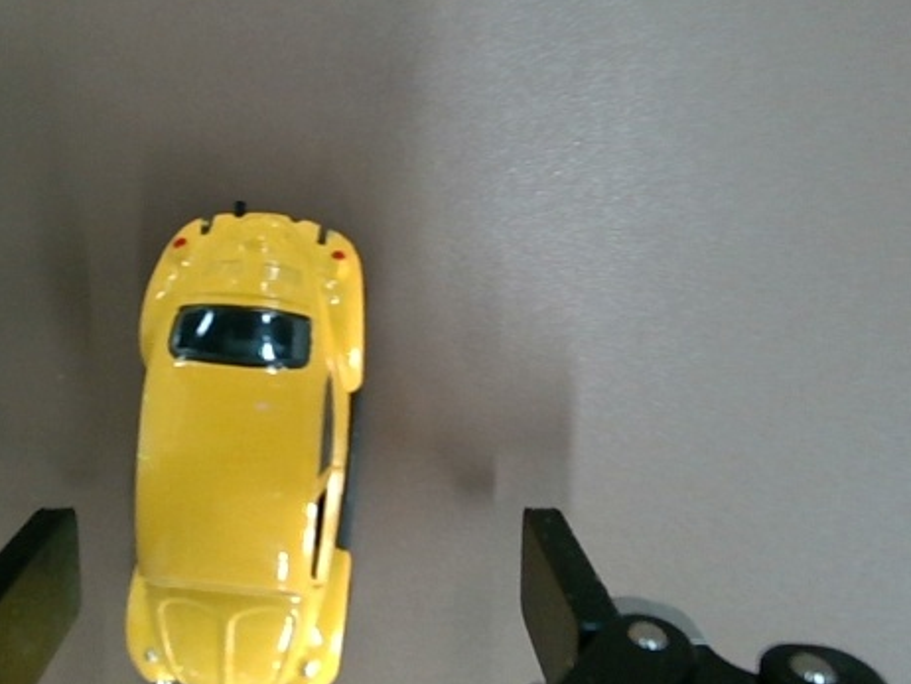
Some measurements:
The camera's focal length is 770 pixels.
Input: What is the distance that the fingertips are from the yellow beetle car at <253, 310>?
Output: 62 millimetres
